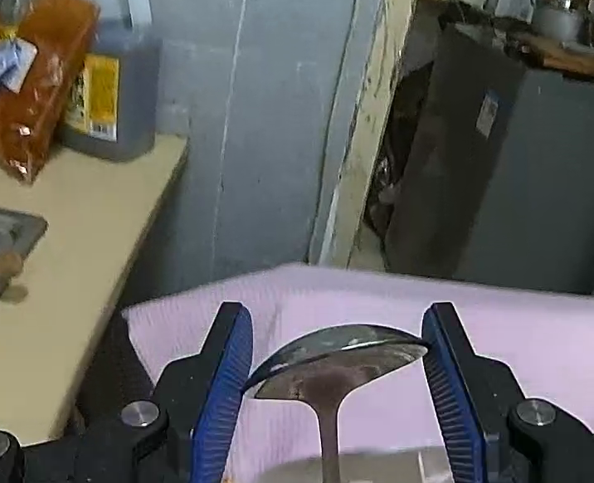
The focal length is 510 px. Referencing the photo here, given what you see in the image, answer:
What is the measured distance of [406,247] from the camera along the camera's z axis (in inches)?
61.99

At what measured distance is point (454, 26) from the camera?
4.226 ft

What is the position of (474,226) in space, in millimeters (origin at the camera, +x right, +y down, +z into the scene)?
(411, -29, 1136)

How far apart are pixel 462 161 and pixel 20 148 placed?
3.346 feet

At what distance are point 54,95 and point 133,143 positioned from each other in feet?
0.370

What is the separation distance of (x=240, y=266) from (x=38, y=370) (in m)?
0.461

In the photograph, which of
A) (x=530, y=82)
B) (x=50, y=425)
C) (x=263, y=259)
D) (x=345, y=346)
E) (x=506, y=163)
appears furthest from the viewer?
(x=506, y=163)

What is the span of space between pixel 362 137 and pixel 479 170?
0.571m

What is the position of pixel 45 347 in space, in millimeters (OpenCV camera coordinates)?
(-178, 78, 326)

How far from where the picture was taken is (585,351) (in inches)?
15.83

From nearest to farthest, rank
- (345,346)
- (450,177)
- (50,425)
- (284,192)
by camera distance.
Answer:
1. (345,346)
2. (50,425)
3. (284,192)
4. (450,177)

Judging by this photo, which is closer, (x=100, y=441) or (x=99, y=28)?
(x=100, y=441)

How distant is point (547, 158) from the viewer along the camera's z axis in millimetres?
1043

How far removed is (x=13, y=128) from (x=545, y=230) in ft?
3.759

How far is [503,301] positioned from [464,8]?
152.4cm

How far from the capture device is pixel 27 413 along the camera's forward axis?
0.913ft

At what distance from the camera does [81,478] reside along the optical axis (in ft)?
0.220

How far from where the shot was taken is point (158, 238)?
2.391 ft

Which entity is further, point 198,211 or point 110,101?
point 198,211

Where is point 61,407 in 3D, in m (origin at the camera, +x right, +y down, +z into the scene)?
(-0.150, 0.109, 0.291)

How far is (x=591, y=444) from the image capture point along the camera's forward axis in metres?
0.068

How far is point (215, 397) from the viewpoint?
92mm

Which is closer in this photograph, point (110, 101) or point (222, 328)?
point (222, 328)
